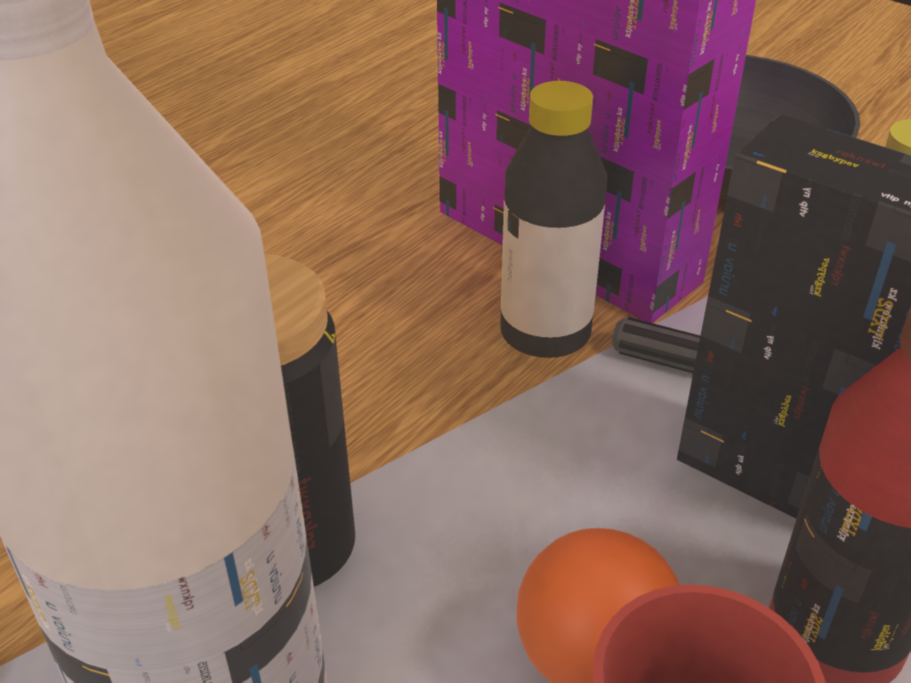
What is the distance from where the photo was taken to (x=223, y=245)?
0.261 m

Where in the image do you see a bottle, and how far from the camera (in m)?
(552, 226), 0.538 m

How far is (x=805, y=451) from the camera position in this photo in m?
0.482

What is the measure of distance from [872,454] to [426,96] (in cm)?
52.9

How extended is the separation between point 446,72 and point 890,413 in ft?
1.172

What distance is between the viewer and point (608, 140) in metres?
0.568

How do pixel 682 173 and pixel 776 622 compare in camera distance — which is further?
pixel 682 173

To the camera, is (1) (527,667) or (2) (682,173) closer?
(1) (527,667)

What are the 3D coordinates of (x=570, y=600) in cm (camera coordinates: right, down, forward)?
(4.3, 9.6, 40.3)

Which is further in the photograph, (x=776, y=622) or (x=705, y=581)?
(x=705, y=581)

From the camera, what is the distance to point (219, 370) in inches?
10.41

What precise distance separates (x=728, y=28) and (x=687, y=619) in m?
0.300

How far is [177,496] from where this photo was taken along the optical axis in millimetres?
276

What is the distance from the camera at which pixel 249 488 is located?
11.63 inches

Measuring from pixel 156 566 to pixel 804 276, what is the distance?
276 mm

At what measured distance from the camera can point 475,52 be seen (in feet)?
1.988

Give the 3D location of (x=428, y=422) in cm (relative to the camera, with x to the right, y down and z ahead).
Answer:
(-1.4, 4.2, 55.8)

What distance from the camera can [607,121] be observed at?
1.846ft
